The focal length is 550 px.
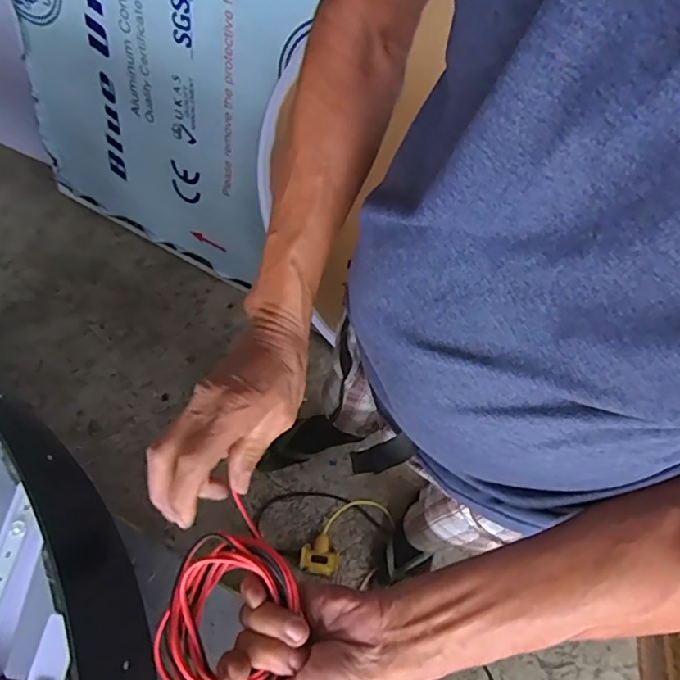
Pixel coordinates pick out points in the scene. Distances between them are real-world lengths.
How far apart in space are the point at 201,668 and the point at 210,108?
3.623ft

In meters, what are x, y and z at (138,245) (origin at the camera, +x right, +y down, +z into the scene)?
(-0.571, -0.269, 1.552)

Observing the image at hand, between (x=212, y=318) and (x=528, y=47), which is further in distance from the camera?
(x=212, y=318)

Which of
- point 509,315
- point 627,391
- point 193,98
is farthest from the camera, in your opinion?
point 193,98

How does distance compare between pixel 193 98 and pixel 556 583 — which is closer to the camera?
pixel 556 583

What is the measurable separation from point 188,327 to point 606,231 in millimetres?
1365

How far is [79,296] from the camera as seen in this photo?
1.532m

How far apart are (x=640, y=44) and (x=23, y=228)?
5.917 feet

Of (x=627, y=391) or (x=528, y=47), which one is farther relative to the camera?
(x=627, y=391)

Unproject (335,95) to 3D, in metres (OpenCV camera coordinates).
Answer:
(-0.003, -0.178, 0.397)

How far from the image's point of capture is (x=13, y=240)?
1.613m

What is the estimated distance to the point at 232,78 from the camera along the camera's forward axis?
1.113 meters

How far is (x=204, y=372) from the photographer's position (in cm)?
143.4

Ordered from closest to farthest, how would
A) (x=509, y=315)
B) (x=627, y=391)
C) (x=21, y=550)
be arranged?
1. (x=627, y=391)
2. (x=509, y=315)
3. (x=21, y=550)

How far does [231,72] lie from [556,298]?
1.033m

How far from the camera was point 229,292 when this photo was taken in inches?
59.32

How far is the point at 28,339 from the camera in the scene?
1.477 metres

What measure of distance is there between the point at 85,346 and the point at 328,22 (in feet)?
4.290

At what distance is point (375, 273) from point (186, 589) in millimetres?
255

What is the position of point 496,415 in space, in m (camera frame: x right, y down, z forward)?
(0.090, 0.044, 0.314)

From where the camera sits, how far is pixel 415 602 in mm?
359

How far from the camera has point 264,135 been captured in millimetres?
1145

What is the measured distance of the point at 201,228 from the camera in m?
1.437
